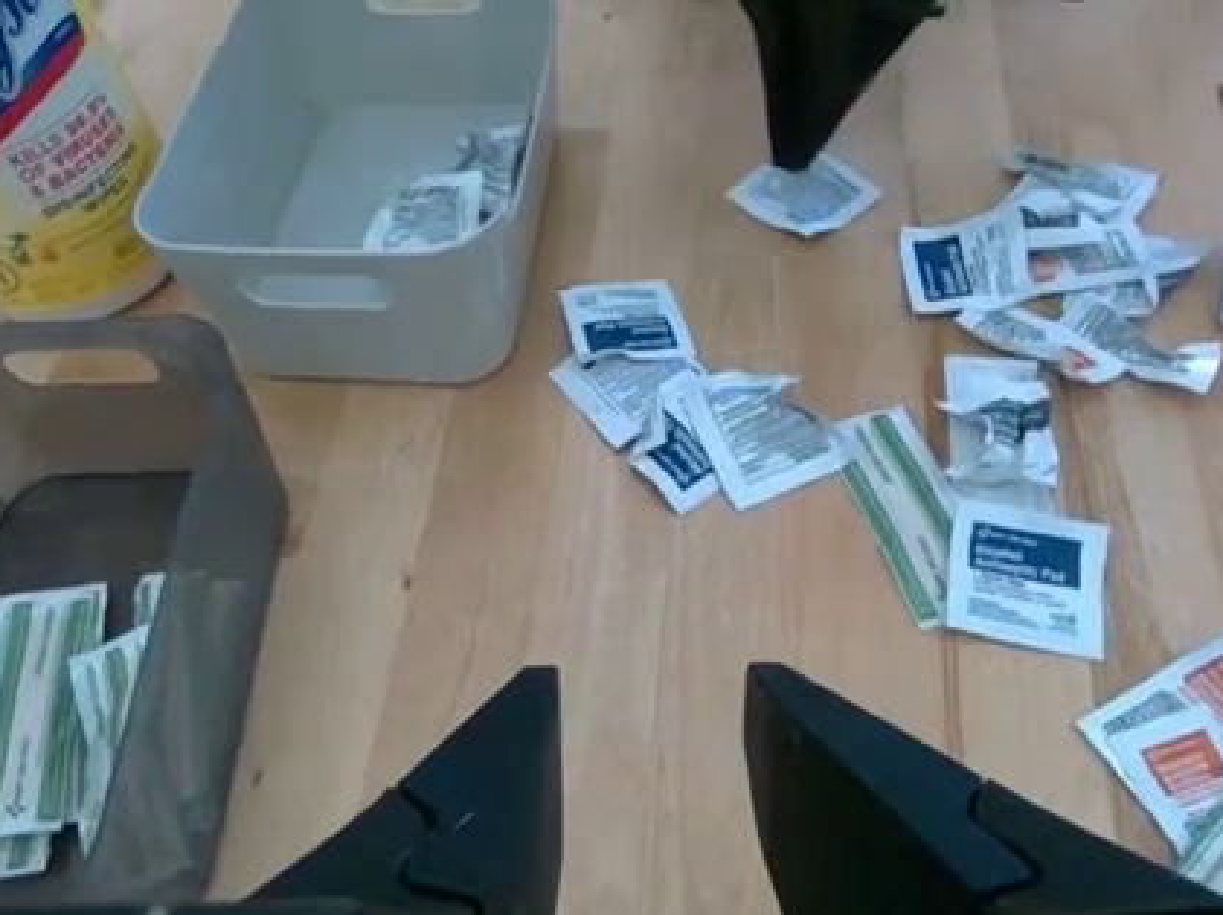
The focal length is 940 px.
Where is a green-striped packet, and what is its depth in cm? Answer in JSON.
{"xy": [901, 492], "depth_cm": 34.3}
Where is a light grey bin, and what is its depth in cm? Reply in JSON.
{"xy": [347, 88], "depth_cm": 47.5}
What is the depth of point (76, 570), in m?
0.36
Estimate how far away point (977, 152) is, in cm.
43.0
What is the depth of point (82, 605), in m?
0.34
